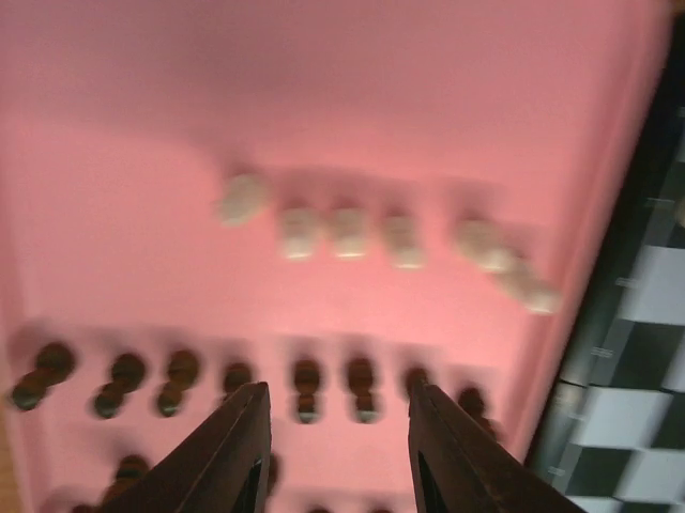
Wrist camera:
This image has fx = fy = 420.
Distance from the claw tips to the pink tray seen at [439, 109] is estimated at 10.9 cm.
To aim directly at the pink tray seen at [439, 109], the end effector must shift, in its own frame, up.
